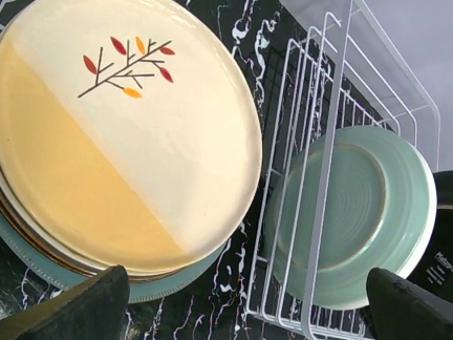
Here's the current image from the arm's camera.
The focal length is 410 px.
**Figure out whether the pale green plate at (381,204) lies left or right of the hand.**
right

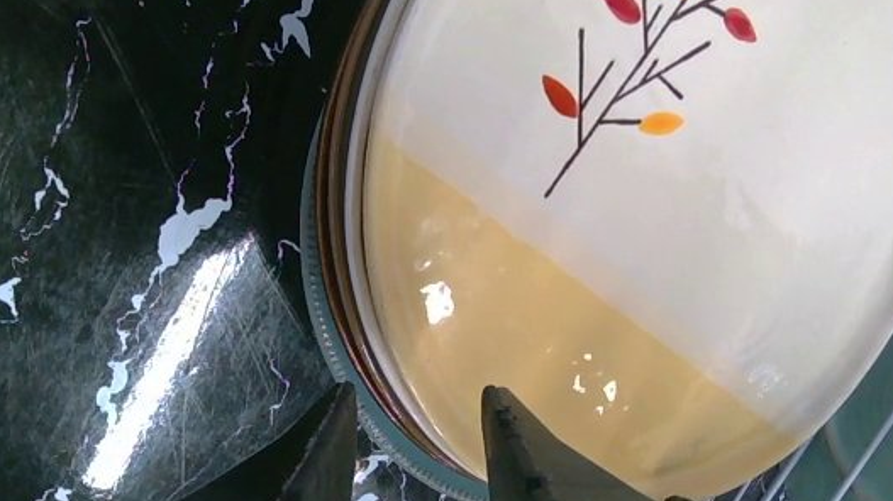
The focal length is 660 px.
**Figure out whether the top plate at (661,139) lies left or right of the hand.**
right

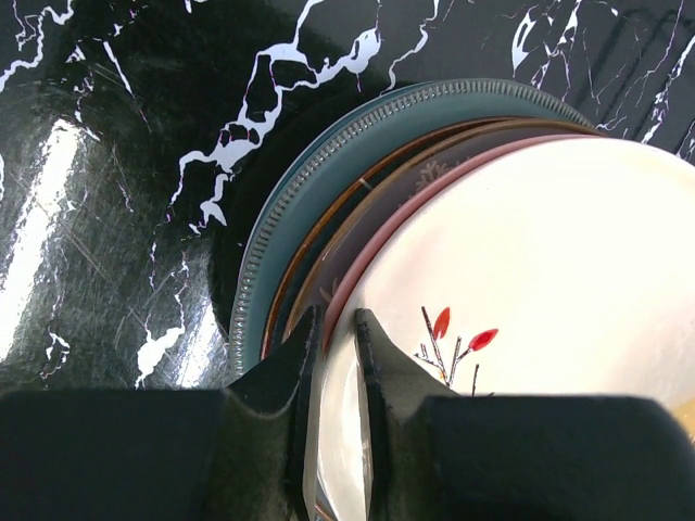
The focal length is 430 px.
**Figure out whether the leaf motif at (440,328) lies left or right of the hand.**
right

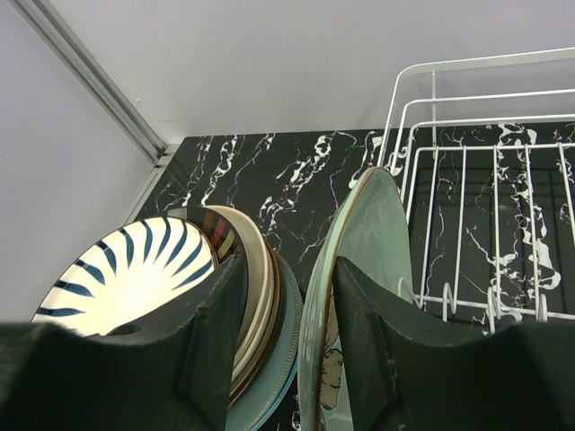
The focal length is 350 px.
**Figure out whether the striped plate at (154,258) lies left or right of the hand.**
left

